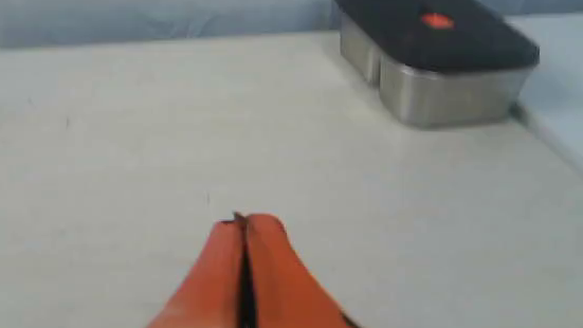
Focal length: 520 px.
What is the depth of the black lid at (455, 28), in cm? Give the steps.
Physical span ~ 18.8 cm
Opposite edges: (345, 12), (529, 40)
Span in the image = sqrt((529 - 345)**2 + (40 - 12)**2) = 186 px
Distance = focal length * physical span / span in the image = 520 * 18.8 / 186 = 52.6 cm
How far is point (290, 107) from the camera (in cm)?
54.5
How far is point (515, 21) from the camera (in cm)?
72.9
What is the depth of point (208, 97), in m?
0.561
